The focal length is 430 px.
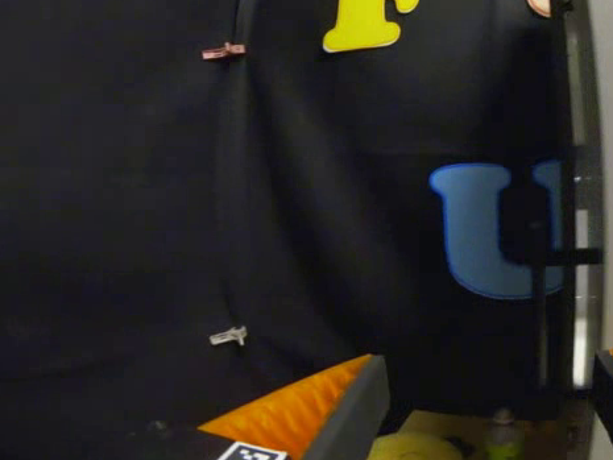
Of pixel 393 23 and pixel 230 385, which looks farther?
pixel 230 385

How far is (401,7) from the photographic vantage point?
769 mm

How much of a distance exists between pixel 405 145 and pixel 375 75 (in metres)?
0.183

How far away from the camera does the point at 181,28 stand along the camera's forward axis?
79.8 centimetres

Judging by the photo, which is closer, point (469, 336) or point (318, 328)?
point (469, 336)

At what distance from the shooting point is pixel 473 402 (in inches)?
33.62

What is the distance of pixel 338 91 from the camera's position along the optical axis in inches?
33.92

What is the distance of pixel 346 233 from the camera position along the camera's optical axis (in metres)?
0.904

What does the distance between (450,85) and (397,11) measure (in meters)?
0.230

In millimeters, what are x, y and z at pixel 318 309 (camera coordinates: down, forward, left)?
(203, 958, -18)

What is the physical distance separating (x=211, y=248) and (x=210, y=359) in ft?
0.909

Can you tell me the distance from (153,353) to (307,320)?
371 mm

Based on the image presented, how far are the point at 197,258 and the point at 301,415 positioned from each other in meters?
0.818

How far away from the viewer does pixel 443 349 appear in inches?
34.01

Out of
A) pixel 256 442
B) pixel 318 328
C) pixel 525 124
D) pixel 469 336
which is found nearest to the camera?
pixel 256 442

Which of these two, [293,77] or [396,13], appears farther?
[293,77]

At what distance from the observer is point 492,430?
0.590 m

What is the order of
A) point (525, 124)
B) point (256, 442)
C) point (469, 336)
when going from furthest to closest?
point (469, 336) > point (525, 124) > point (256, 442)

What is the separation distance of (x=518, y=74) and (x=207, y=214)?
736mm

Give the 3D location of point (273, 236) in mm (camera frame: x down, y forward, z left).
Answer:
(18, 960, 76)

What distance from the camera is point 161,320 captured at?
810 mm

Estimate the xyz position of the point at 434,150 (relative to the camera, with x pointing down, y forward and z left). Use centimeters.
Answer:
(-17.8, 79.4, -25.2)

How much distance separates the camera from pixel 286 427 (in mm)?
112
